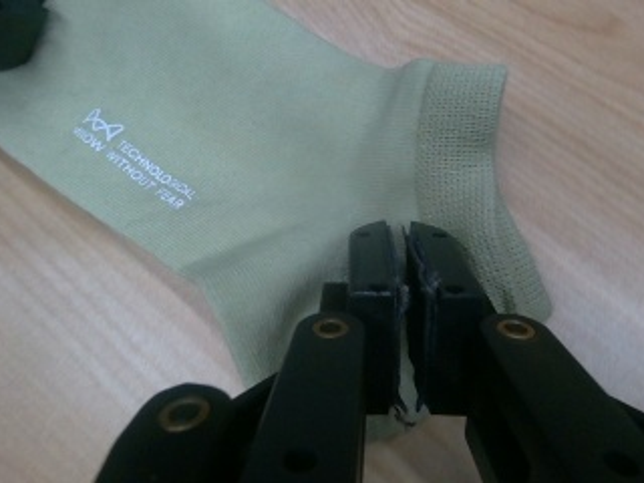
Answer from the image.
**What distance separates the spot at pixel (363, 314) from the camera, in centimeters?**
7.5 centimeters.

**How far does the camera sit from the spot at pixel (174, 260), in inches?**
4.0 inches.

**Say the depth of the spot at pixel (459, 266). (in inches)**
3.1 inches.

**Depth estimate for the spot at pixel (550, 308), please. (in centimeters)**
10.4 centimeters.

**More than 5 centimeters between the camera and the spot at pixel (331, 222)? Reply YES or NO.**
YES.

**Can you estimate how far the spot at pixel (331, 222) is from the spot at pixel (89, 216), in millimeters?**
63 millimeters.

